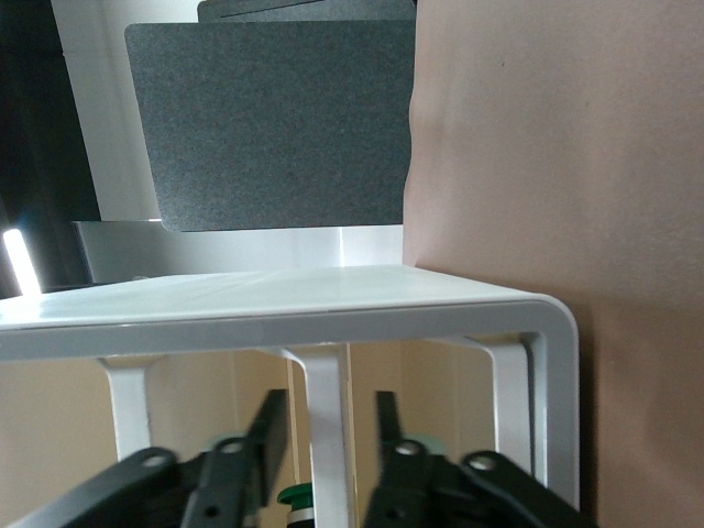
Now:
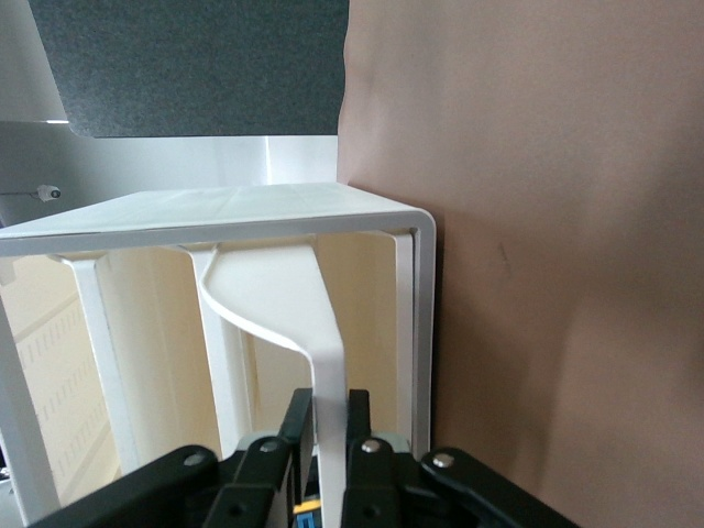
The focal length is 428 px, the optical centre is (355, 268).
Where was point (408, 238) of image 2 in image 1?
[518, 351]
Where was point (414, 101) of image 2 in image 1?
[510, 127]
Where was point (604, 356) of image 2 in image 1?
out of view
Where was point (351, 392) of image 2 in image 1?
on the gripper
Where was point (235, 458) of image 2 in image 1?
on the gripper
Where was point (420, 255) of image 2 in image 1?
[545, 386]
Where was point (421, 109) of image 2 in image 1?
[526, 132]
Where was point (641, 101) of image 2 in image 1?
out of view
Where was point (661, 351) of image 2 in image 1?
out of view
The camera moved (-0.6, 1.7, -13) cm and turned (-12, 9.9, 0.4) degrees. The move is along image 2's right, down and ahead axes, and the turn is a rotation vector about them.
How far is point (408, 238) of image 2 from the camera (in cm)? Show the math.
In image 1: (518, 351)
Lens distortion: small
With the camera's turn undone = (518, 351) rotated by (12, -9.9, -0.4) degrees = (436, 258)
Disparity in x = 436 - 408 = 28 px
Pixels from centre = 436 - 355 = 81 px
Depth = (focal length × move right - pixels from centre × move ahead) / disparity = (428 × (-0.6) - 81 × (-13)) / 28 = (-256.8 - (-1053)) / 28 = 796.2 / 28 = 28.4 cm
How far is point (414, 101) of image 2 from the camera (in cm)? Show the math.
In image 1: (510, 127)
Lens distortion: small
With the camera's turn undone = (510, 127) rotated by (12, -9.9, -0.4) degrees = (440, 27)
Disparity in y = 27 - 101 = -74 px
Pixels from centre = 27 - 268 = -241 px
Depth = (focal length × move down - pixels from centre × move ahead) / disparity = (428 × 1.7 - (-241) × (-13)) / (-74) = (727.6 - 3133) / (-74) = -2405.4 / (-74) = 32.5 cm
